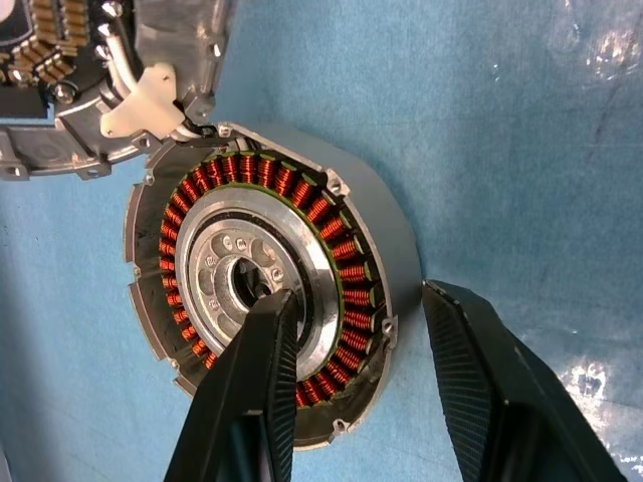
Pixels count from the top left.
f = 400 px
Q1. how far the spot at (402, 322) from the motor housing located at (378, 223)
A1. approx 2.8 centimeters

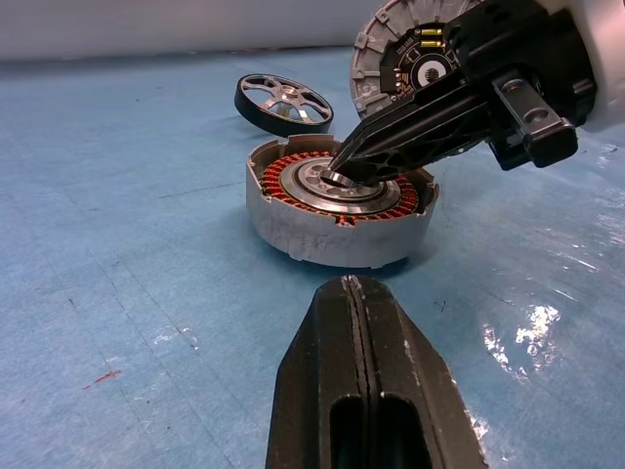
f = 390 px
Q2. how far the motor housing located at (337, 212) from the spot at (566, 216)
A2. approx 16.7 centimeters

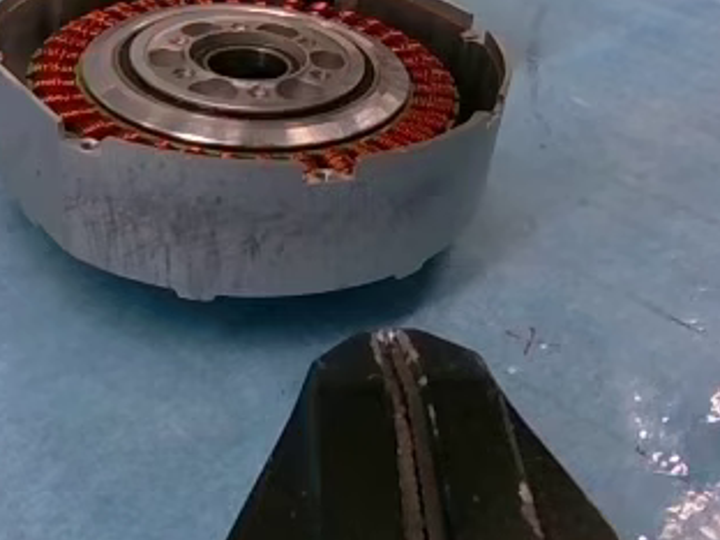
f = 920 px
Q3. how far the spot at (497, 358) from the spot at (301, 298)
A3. approx 3.5 centimeters

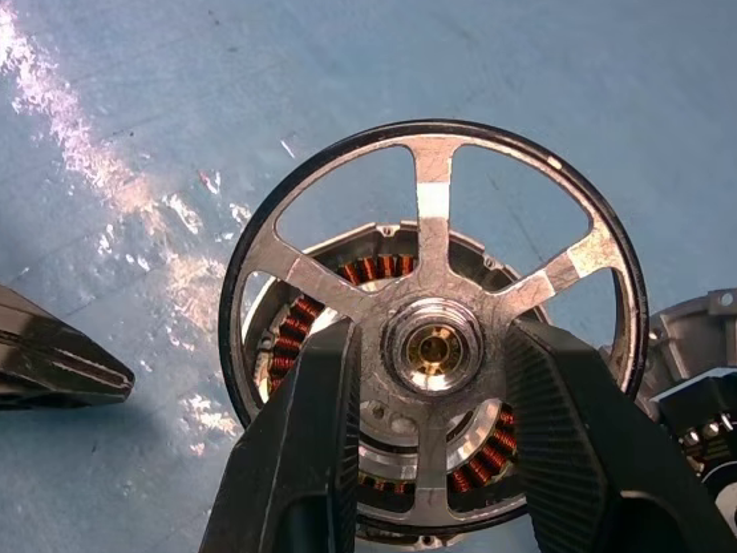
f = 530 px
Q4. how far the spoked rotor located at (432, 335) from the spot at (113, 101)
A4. approx 18.6 centimeters

